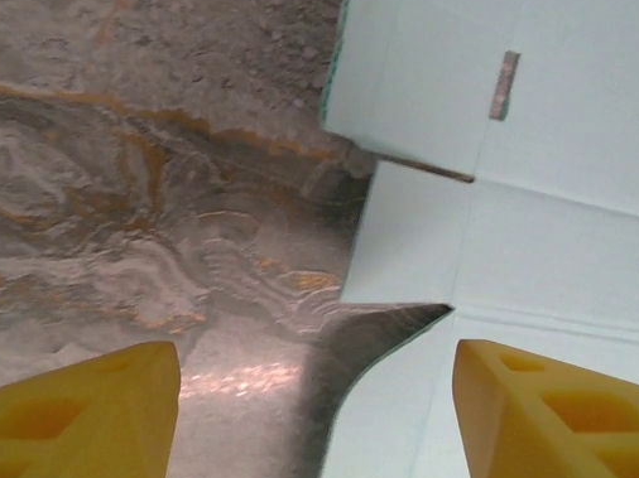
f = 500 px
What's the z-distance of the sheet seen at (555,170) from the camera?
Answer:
~15.3 cm
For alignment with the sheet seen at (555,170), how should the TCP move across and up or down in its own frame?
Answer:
7.5 cm to the right, 0.9 cm up
